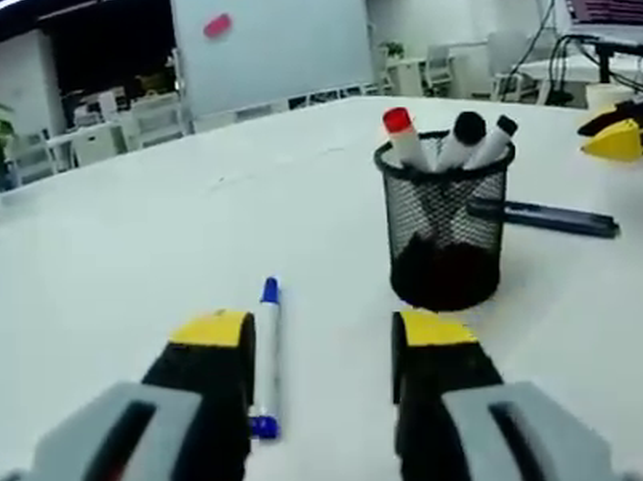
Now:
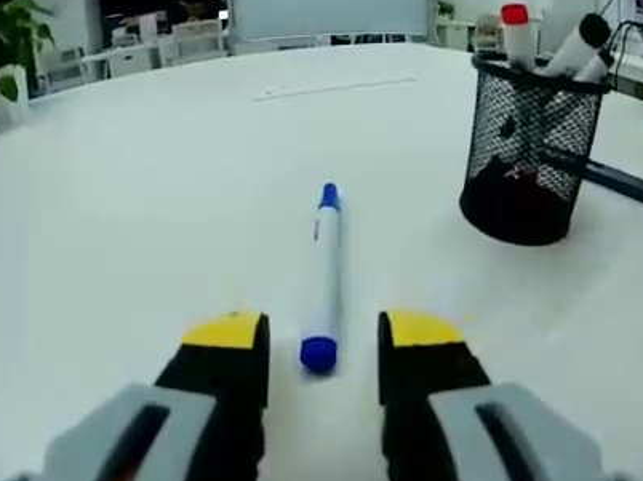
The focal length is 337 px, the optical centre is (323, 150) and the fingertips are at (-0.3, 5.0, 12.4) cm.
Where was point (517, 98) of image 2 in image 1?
[417, 191]
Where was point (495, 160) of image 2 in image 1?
[414, 238]
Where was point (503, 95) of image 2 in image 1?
[405, 188]
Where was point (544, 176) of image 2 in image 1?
[466, 241]
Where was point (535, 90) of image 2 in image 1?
[431, 183]
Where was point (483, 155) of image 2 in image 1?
[402, 237]
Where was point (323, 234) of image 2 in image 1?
[263, 330]
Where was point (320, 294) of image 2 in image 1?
[262, 383]
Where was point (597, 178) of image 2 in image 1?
[533, 221]
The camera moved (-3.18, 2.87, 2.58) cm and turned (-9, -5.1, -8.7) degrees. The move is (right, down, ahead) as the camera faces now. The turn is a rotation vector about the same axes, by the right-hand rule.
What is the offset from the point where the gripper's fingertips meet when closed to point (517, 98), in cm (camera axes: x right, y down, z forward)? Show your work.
Same point in image 1: (417, 191)
Lens distortion: too large to triangulate
Depth by eye: about 14.2 cm
Right of the camera: about 9.4 cm
Down from the camera: about -2.5 cm
From the fingertips = (right, down, depth) - fingertips = (9.4, -2.5, 14.2) - (-0.3, 5.0, 12.4) = (9.7, -7.5, 1.8) cm
Between the fingers? no
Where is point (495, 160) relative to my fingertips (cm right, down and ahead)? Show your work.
Same point in image 1: (414, 238)
Lens distortion: too large to triangulate
Depth by eye: about 16.5 cm
Right of the camera: about 9.2 cm
Down from the camera: about 0.5 cm
From the fingertips = (right, down, depth) - fingertips = (9.2, 0.5, 16.5) - (-0.3, 5.0, 12.4) = (9.5, -4.5, 4.1) cm
Between the fingers? no
